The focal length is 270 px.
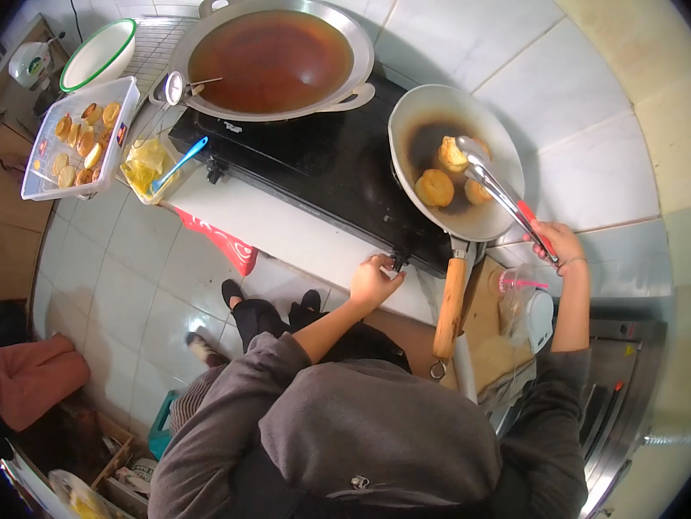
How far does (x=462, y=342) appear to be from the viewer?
56.4 centimetres

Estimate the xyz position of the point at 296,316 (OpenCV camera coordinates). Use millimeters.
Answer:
(-219, 253, 1157)

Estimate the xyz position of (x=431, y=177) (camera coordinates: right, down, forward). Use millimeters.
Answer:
(148, -139, 425)

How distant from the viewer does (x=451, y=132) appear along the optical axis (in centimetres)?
46.8

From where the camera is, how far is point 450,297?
14.30 inches

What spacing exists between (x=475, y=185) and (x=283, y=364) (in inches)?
17.64

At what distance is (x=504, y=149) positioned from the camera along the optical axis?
0.45 m

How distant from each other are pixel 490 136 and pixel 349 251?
0.40 m

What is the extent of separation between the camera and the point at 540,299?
629mm

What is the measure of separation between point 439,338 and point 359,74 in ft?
1.43

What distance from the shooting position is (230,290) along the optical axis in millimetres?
1136

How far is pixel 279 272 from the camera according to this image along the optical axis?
1199 millimetres

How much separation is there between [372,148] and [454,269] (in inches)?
12.25

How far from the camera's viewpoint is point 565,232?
306 mm

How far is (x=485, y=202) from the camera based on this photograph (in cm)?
48.6

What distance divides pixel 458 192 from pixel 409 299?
254 millimetres

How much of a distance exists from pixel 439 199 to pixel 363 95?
0.715 ft

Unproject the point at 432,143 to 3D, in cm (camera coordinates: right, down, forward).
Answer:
(17.0, -22.5, 46.3)
